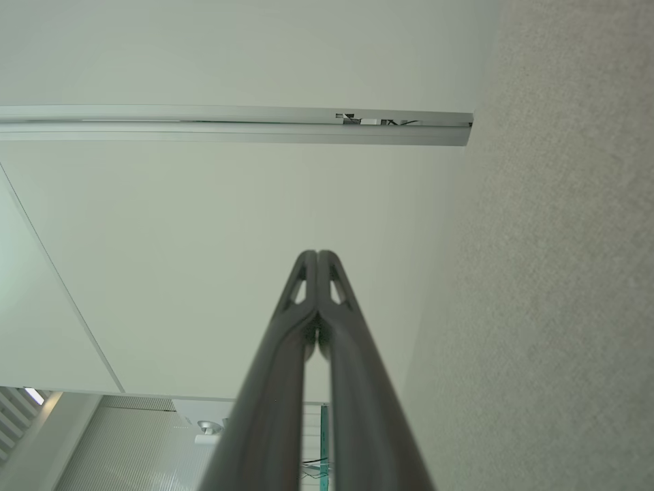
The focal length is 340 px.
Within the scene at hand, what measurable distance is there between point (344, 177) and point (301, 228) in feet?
0.517

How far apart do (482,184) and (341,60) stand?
1.324 ft

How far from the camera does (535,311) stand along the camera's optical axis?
0.748 ft

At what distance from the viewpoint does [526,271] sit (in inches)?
9.37

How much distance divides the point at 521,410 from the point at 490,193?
17.7cm

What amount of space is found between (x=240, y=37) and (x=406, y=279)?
641 millimetres

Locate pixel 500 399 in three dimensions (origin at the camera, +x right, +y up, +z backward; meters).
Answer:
(0.141, -0.125, -0.271)

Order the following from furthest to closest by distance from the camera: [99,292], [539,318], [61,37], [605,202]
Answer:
[99,292], [61,37], [539,318], [605,202]

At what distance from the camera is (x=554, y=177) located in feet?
0.688

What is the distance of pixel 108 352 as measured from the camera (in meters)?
1.041

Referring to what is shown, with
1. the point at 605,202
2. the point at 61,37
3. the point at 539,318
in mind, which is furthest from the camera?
the point at 61,37

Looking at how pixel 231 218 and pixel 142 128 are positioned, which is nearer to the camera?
pixel 142 128

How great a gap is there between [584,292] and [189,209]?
0.736 meters

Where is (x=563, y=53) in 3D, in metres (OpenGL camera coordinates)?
(0.148, 0.120, -0.204)

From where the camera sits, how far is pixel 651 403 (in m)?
0.143

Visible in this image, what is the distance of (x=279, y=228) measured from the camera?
2.553ft

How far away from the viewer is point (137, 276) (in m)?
0.861

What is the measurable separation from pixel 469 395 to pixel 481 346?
63mm

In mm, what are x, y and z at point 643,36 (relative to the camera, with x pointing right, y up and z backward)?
(147, 97, -147)

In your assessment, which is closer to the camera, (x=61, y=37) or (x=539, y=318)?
(x=539, y=318)

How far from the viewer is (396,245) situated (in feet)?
2.625

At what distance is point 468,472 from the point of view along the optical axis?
0.333 m

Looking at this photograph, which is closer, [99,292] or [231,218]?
[231,218]
